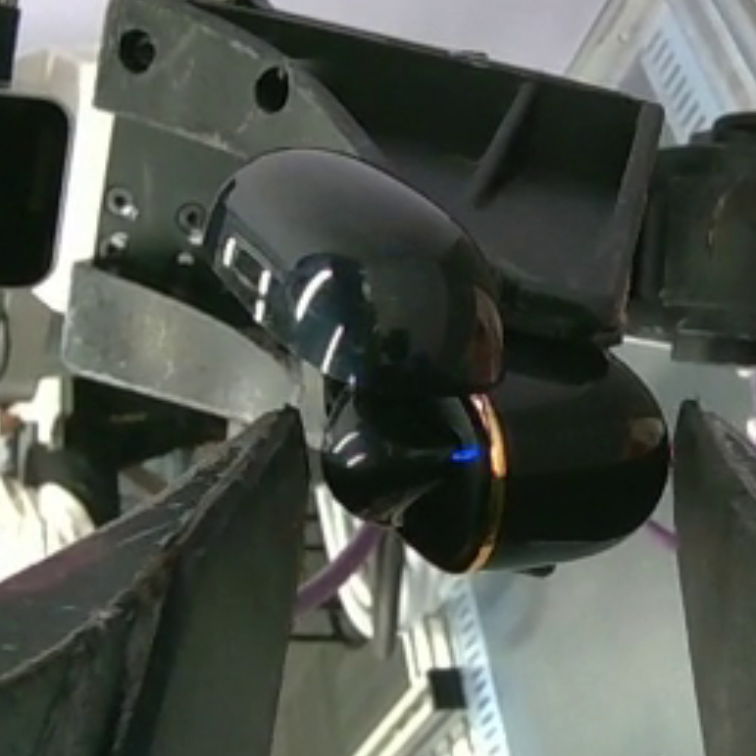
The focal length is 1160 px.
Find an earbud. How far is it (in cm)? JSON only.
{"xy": [339, 260], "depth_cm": 11.1}
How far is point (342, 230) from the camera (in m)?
0.11
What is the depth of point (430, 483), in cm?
11.8
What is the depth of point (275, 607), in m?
0.12
